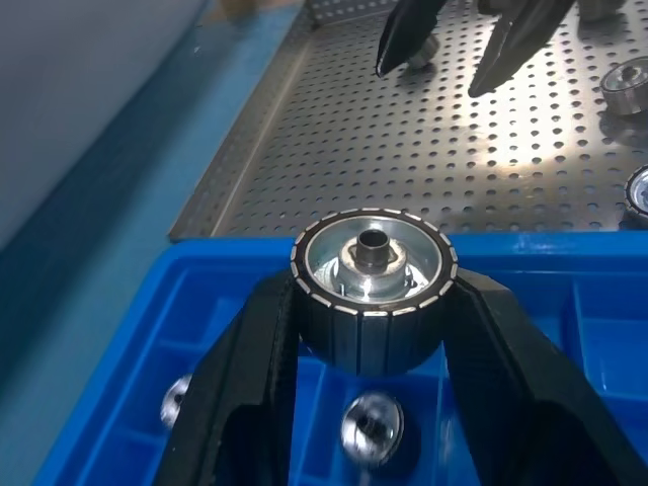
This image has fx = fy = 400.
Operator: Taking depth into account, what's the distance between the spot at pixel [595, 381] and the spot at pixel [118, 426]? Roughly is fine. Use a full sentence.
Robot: The distance of the spot at pixel [595, 381] from the spot at pixel [118, 426] is about 238 millimeters.
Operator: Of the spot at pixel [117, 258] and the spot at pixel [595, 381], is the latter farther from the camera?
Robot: No
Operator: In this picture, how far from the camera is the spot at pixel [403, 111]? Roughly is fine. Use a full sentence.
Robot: The spot at pixel [403, 111] lies at roughly 367 millimeters from the camera.
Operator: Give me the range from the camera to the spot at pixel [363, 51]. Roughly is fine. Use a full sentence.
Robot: The range from the camera to the spot at pixel [363, 51] is 459 millimeters.
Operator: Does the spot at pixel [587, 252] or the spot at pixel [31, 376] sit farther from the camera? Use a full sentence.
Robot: Seen from the camera, of the spot at pixel [587, 252] and the spot at pixel [31, 376] the further one is the spot at pixel [31, 376].
